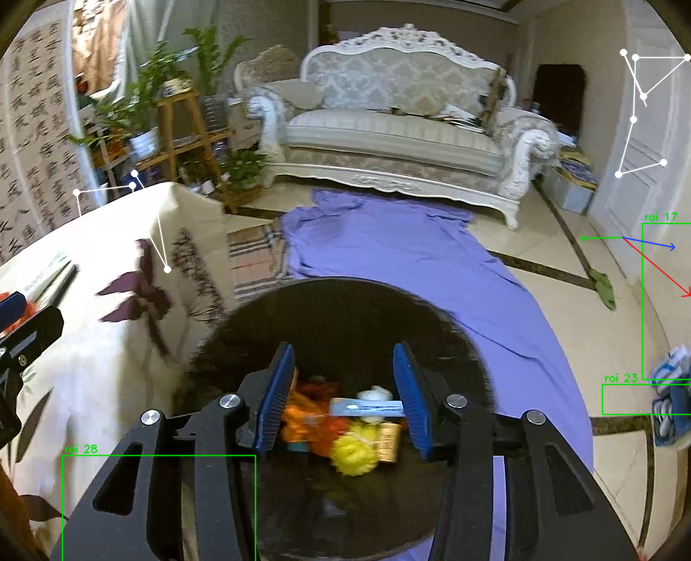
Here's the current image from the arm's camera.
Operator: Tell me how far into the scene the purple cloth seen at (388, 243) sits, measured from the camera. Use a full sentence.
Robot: Along the camera's viewing axis, the purple cloth seen at (388, 243) is 1254 mm out.
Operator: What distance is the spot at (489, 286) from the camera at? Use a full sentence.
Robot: From the lens, the spot at (489, 286) is about 1058 mm away.
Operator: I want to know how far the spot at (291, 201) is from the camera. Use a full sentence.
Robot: Relative to the camera, the spot at (291, 201) sits at a depth of 1569 mm.
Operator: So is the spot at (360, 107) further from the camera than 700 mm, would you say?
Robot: Yes
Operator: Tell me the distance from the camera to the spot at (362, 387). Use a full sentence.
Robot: The distance from the camera to the spot at (362, 387) is 333 mm.
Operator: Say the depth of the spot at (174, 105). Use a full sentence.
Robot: From where the picture was taken, the spot at (174, 105) is about 942 mm away.
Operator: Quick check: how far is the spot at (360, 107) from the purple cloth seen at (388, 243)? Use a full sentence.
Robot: The vector from the spot at (360, 107) to the purple cloth seen at (388, 243) has a length of 1193 mm.
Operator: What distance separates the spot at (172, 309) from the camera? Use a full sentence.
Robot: The distance between the lens and the spot at (172, 309) is 272 mm.
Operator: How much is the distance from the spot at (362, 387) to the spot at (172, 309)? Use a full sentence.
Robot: distance from the spot at (362, 387) to the spot at (172, 309) is roughly 253 mm
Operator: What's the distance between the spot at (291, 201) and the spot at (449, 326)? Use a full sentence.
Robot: Measured point to point, the spot at (291, 201) and the spot at (449, 326) are 1481 mm apart.
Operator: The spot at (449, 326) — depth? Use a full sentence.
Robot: The spot at (449, 326) lies at roughly 246 mm from the camera.
